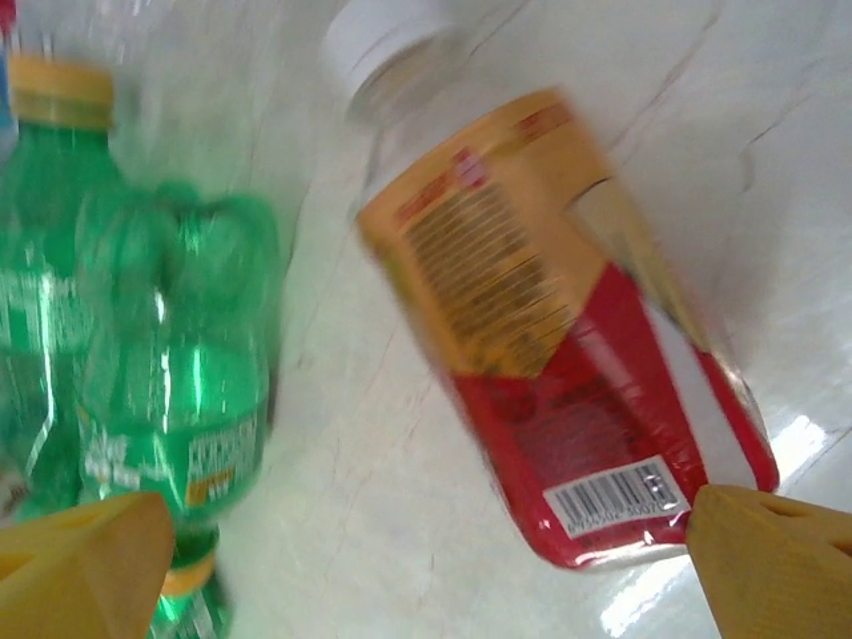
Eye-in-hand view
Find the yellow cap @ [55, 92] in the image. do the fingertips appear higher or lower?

In the image, the fingertips appear lower than the yellow cap @ [55, 92].

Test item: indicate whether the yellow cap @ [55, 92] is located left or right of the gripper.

Horizontally, the yellow cap @ [55, 92] is offset from the gripper to the left.

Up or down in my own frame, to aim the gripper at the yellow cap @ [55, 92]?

To aim directly at the yellow cap @ [55, 92], the end effector must shift, in its own frame, up.

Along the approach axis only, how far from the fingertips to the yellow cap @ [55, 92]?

Counting only the direction the gripper points, the yellow cap @ [55, 92] is ahead of the jaw tips by 111 mm.

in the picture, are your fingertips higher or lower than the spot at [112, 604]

The fingertips are higher in the picture.

